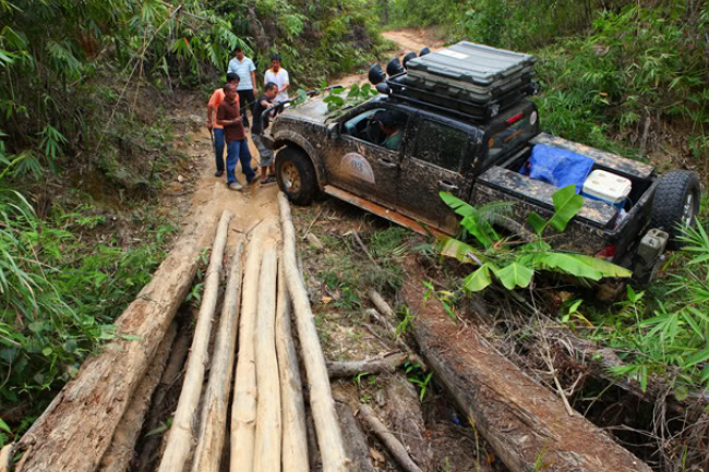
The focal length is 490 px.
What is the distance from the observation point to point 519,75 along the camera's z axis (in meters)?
5.59

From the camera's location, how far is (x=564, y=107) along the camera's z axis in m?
7.88

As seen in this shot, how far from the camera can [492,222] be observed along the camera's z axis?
5103 millimetres

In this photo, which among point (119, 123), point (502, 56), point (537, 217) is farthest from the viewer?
point (119, 123)

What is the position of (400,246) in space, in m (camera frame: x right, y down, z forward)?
(0.55, 0.13, 5.78)

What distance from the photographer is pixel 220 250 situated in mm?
5567

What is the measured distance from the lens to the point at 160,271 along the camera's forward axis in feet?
16.5

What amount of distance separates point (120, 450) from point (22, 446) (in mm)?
595

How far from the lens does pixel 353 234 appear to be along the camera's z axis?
20.6 feet

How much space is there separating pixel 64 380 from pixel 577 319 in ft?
14.7

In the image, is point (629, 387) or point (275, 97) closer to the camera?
point (629, 387)

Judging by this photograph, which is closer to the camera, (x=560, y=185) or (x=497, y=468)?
(x=497, y=468)

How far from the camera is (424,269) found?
536cm

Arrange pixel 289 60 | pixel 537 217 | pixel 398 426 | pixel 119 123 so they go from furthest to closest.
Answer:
pixel 289 60 > pixel 119 123 > pixel 537 217 > pixel 398 426

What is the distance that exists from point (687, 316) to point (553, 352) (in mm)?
1206

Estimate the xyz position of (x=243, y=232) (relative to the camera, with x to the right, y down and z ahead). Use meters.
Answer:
(-1.47, -0.04, 6.48)

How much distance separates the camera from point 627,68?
772 centimetres

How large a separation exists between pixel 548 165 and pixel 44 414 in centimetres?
508

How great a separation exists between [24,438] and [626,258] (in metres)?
5.34

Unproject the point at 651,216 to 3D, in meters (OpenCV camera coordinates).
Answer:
(3.05, -0.20, 5.00)

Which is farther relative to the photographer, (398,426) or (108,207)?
(108,207)

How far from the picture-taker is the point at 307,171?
22.5ft

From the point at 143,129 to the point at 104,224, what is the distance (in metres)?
2.72
